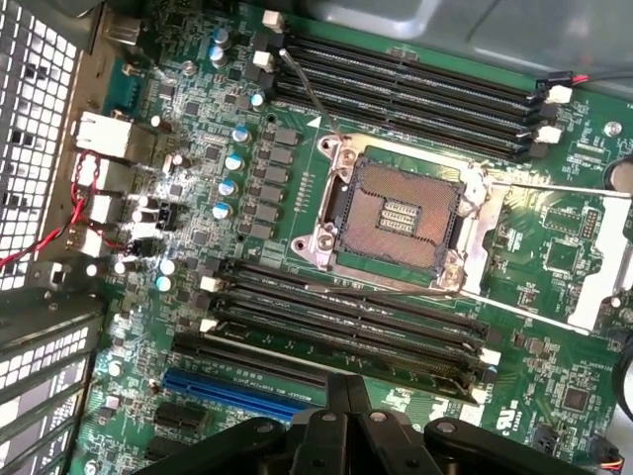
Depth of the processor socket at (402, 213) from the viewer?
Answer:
21.1 cm.
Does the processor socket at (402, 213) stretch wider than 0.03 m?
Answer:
Yes.
